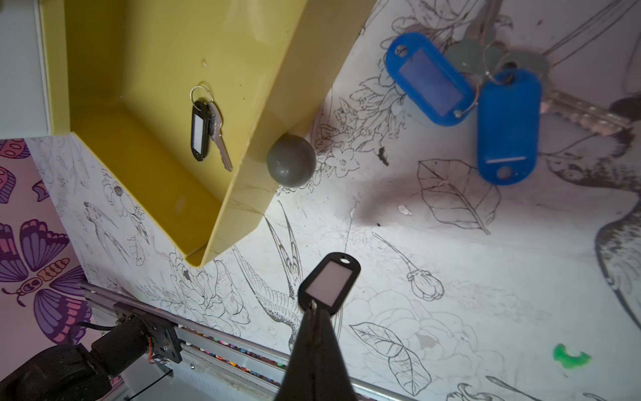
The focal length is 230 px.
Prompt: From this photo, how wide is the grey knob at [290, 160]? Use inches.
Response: Somewhere near 1.1 in.

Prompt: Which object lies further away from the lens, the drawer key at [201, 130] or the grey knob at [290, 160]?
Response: The drawer key is further.

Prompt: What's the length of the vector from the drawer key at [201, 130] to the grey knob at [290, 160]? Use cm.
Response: Roughly 11.3 cm in a straight line.

